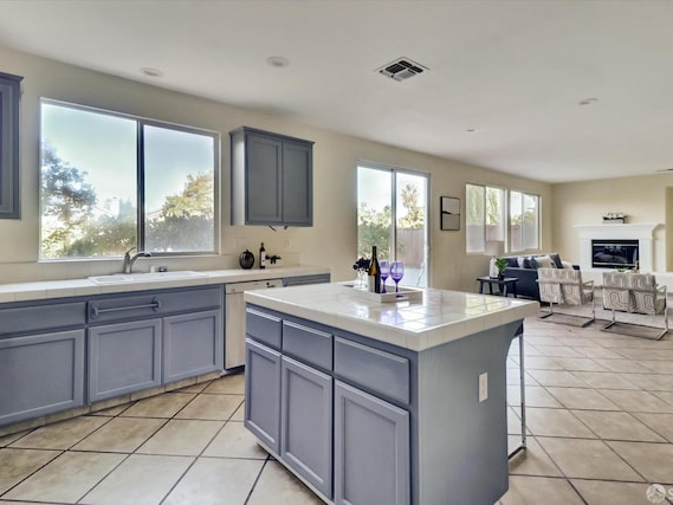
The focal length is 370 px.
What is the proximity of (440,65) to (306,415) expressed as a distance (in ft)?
8.97

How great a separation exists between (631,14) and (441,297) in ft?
7.05

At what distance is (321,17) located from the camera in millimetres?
2315

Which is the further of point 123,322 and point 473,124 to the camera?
point 473,124

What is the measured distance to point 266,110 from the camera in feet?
13.1

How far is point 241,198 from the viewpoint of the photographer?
3.66m

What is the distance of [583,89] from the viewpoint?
338 centimetres

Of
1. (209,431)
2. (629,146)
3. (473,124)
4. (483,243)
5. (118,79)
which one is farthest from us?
(483,243)

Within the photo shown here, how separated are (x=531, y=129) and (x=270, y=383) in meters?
4.50

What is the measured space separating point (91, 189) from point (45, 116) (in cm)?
61

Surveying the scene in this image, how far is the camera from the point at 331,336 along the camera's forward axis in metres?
1.63

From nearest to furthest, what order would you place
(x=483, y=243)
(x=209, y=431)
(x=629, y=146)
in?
1. (x=209, y=431)
2. (x=629, y=146)
3. (x=483, y=243)

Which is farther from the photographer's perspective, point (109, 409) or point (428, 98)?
point (428, 98)

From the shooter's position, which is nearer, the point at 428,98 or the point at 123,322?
the point at 123,322

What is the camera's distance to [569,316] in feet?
18.4

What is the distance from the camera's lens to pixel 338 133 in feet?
15.7

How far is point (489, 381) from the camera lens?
159 cm

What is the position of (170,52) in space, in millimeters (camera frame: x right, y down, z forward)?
(-1219, -1476, 2770)

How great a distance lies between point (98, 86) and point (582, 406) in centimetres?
456

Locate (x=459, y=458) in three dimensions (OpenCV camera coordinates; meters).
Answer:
(0.49, 0.81, 1.45)

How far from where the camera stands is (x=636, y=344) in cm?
414

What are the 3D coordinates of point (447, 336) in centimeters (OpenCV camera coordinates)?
(41, 31, 135)

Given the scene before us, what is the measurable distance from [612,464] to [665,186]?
853cm
